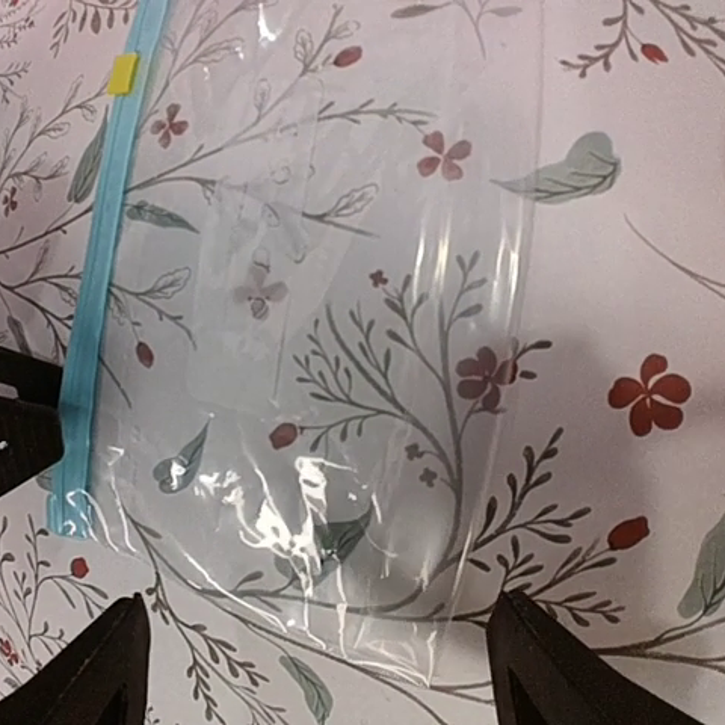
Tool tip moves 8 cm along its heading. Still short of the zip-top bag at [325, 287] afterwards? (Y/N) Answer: N.
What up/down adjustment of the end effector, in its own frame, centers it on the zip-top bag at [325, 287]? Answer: Up by 5.2 cm.
